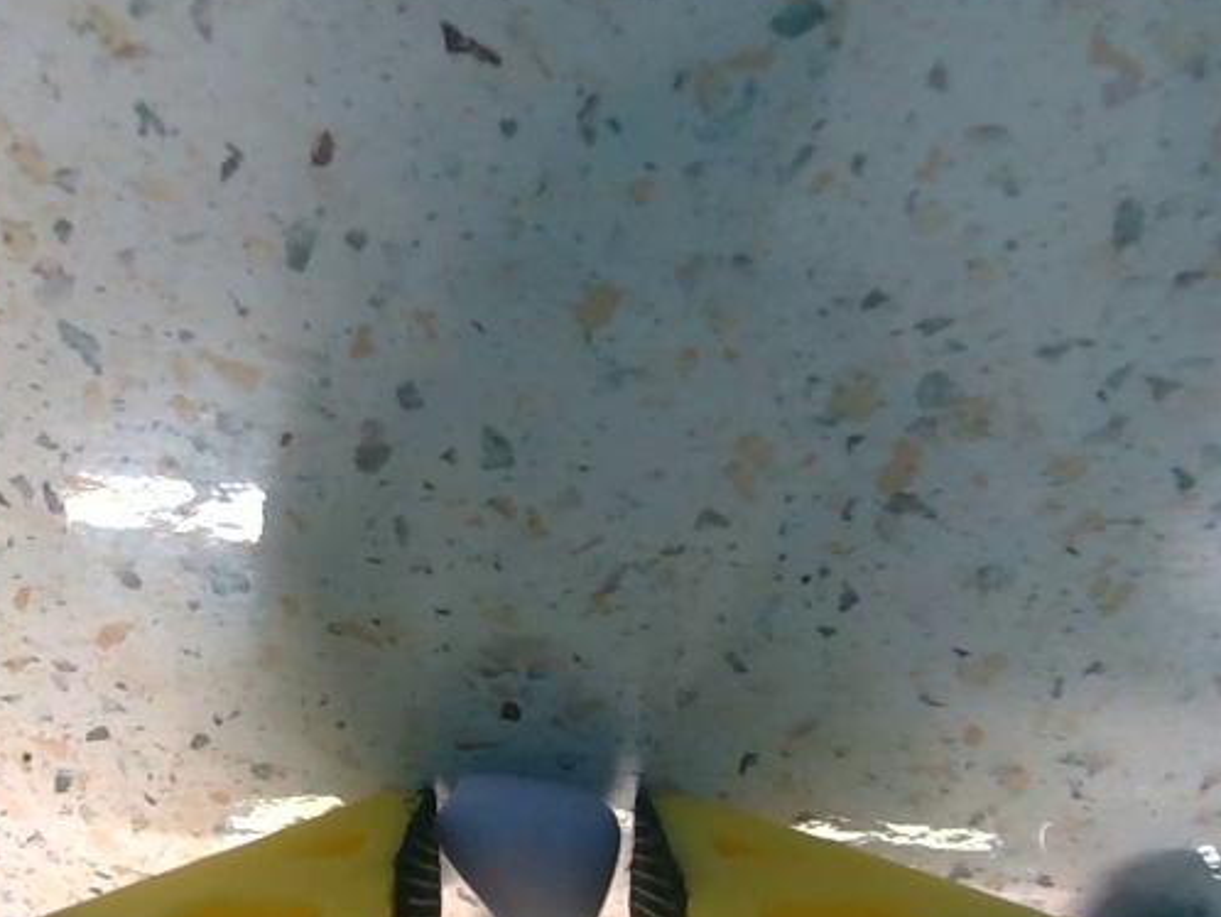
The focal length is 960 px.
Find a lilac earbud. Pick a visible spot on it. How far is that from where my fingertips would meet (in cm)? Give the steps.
Where the fingertips would meet: pixel (535, 842), depth ≈ 9.3 cm
Lilac earbud: pixel (523, 871), depth ≈ 8.5 cm
Forward = object depth - fingertip depth = 8.5 - 9.3 = -0.8 cm
Right of the fingertips ≈ -0.1 cm
Down from the fingertips ≈ 0.0 cm
Distance = √(forward² + right² + down²) = √((-0.8)² + (-0.1)² + 0.0²) = 0.8 cm
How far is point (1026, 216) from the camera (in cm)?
6.4
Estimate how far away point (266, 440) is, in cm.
7.5
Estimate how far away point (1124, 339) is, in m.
0.07
